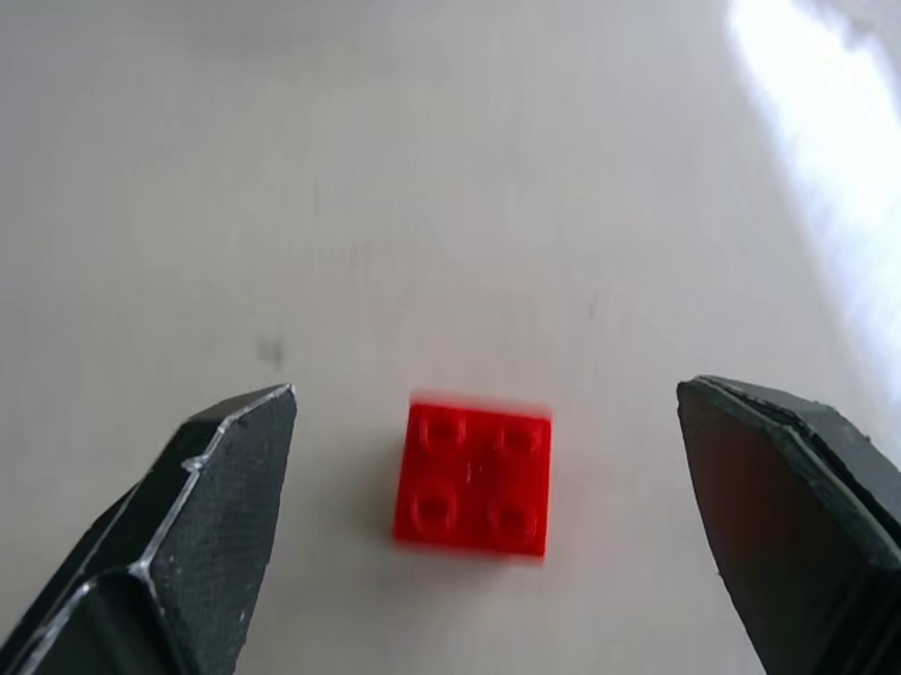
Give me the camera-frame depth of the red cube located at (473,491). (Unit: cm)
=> Maybe 11.7 cm.
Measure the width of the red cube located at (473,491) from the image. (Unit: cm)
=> Close to 3.1 cm.
